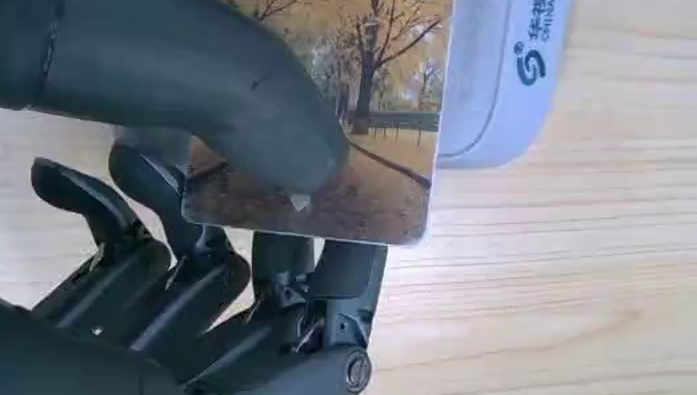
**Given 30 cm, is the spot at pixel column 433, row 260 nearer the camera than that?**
yes

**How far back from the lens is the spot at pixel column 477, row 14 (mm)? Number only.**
171

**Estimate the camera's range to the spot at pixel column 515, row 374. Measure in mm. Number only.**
246

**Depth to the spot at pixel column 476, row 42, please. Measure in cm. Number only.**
17.3

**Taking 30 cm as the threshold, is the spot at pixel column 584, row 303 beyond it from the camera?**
no

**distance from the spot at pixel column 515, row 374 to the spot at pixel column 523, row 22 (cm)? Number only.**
14.7

